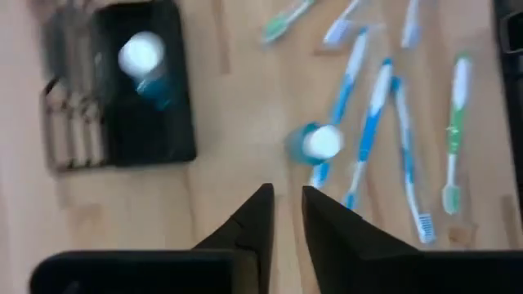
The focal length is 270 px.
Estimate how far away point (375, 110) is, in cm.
28.5
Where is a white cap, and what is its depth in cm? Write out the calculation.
Position in the image: (324, 140)
Opposite edges: (323, 126), (323, 158)
Size in the image = 158 - 126 = 32 px
Physical size ≈ 2.3 cm
Depth = focal length · physical size / size in the image = 270 · 2.3 / 32 = 19.4 cm
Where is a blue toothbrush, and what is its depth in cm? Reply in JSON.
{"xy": [382, 86], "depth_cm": 28.8}
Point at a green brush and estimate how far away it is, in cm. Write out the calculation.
Position in the image: (463, 64)
Opposite edges: (450, 214), (462, 54)
Size in the image = √((462 - 450)² + (214 - 54)²) = 160 px
Physical size ≈ 18.5 cm
Depth = focal length · physical size / size in the image = 270 · 18.5 / 160 = 31.2 cm
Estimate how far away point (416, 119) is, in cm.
29.4
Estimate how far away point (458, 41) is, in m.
0.303
